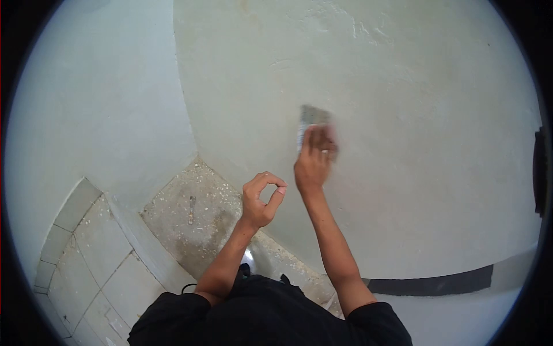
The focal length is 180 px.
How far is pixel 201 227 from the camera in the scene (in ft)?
3.023

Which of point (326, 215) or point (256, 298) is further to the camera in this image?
point (256, 298)

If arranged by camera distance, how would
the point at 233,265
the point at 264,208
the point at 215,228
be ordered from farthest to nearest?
the point at 215,228 → the point at 233,265 → the point at 264,208

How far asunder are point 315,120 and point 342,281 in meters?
0.361

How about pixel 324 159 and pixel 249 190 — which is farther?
pixel 324 159

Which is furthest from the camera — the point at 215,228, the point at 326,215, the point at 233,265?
the point at 215,228

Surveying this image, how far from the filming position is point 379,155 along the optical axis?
30.1 centimetres

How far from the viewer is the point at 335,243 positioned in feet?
1.226

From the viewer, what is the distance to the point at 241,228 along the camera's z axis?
35.1cm

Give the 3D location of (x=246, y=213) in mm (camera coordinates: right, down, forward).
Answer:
(-60, 82, 342)

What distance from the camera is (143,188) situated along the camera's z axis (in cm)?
86.9

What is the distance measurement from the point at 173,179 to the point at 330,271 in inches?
40.68

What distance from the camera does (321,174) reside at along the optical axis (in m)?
0.396

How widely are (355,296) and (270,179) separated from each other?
0.305 meters

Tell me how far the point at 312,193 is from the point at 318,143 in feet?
0.379

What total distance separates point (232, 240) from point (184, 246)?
720 millimetres

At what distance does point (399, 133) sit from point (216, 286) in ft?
1.646

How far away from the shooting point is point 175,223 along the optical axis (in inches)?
35.26

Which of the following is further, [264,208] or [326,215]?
[326,215]

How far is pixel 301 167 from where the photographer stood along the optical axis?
398mm

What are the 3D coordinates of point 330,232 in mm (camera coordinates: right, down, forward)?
(124, 140, 384)

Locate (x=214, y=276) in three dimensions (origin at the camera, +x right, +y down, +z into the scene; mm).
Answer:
(-146, 245, 344)

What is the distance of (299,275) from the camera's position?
1341 mm
